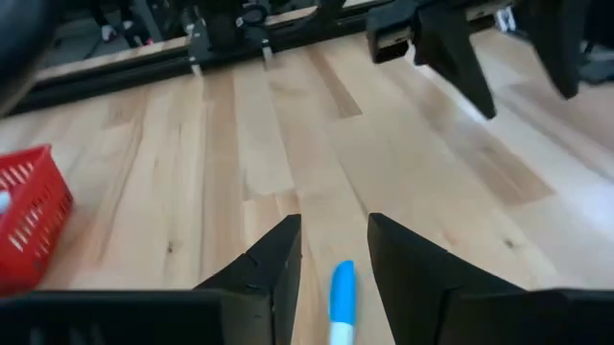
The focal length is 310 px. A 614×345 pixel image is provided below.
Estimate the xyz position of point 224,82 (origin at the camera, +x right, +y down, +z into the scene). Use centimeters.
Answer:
(-11.5, -12.7, 42.5)

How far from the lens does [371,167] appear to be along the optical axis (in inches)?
10.30

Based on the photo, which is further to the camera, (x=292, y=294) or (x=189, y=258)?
(x=189, y=258)

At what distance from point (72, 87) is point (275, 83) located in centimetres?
31.8

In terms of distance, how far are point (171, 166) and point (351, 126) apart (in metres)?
0.18

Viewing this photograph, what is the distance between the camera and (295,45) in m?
0.47

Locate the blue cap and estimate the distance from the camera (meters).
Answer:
(342,291), 0.176 meters

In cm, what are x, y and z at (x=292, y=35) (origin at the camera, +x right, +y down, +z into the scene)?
(-2.5, -21.1, 46.8)

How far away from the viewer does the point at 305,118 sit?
0.33 meters

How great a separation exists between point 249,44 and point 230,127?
0.588ft

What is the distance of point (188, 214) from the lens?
25.5cm

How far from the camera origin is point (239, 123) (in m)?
0.34

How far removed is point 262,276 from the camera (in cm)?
6.3

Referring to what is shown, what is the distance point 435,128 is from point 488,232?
116 millimetres

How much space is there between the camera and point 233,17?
1.444ft

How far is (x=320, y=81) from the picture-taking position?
383mm

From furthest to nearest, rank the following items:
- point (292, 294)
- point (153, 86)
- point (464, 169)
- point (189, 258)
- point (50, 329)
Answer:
point (153, 86), point (464, 169), point (189, 258), point (292, 294), point (50, 329)

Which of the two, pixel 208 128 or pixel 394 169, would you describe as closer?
pixel 394 169
